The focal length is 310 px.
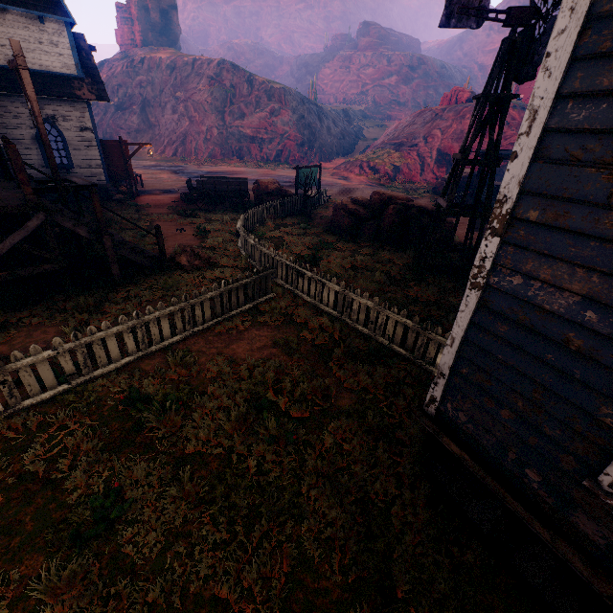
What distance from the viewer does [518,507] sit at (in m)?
3.03

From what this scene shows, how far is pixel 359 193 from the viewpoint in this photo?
25078 millimetres

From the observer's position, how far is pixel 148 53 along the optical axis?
5234cm

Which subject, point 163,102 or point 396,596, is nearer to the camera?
point 396,596

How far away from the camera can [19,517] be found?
11.9 feet

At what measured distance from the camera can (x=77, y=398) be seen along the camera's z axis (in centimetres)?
515

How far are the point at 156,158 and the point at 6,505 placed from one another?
45762mm

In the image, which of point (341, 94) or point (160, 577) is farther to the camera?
point (341, 94)

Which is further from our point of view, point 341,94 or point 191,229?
point 341,94

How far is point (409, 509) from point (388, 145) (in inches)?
1651

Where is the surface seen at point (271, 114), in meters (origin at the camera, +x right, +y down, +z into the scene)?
(-4.85, -26.65, 42.53)

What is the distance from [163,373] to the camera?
19.1ft

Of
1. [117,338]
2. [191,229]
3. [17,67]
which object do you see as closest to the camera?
[117,338]

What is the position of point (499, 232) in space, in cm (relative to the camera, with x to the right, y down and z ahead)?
(173, -67, 275)

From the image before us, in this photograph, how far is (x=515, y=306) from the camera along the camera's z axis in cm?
278

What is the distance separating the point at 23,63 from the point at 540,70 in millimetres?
10357

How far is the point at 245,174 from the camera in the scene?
104 feet

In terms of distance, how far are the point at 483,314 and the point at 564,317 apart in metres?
0.68

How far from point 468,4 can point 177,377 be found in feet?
37.9

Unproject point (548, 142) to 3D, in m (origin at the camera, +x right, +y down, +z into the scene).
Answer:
(1.85, -1.26, 2.34)

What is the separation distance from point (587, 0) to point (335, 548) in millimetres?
5321

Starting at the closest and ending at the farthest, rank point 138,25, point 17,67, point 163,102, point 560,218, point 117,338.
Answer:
1. point 560,218
2. point 117,338
3. point 17,67
4. point 163,102
5. point 138,25

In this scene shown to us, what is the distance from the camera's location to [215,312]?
7.26m
